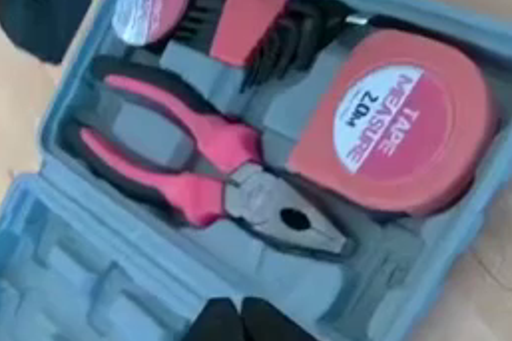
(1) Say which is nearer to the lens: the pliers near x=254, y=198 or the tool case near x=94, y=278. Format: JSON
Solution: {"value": "pliers"}
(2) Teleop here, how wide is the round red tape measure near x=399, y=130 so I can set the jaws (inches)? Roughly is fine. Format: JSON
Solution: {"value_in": 2}
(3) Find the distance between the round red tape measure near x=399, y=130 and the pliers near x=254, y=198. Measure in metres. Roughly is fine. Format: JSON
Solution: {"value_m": 0.06}
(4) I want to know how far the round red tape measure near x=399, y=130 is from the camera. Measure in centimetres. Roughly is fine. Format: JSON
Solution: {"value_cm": 21}
